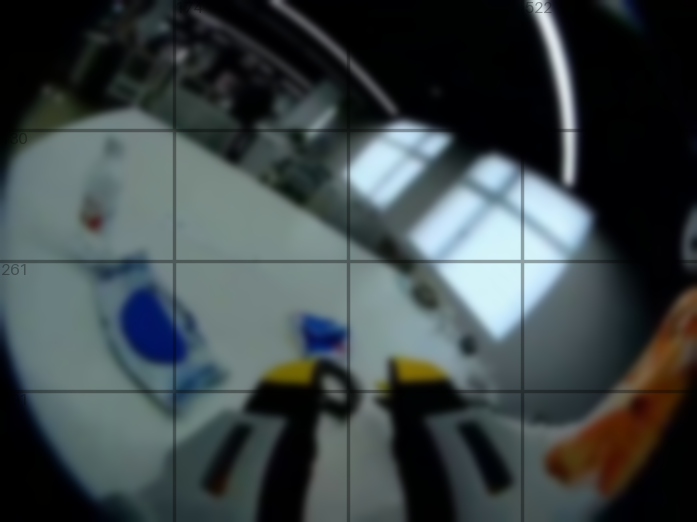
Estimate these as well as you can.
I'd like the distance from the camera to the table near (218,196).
Around 1.8 ft
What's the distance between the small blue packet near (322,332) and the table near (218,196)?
Around 1.6 ft
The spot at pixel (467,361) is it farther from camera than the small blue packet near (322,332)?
Yes
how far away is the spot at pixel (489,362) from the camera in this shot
Around 5.7 ft
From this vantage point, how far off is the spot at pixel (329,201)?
Around 11.4 ft
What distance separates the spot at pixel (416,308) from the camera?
Around 4.0 ft
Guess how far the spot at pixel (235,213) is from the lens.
Around 1.9 ft
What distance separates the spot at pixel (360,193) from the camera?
Around 13.0 ft
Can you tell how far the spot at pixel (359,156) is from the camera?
Around 14.6 ft
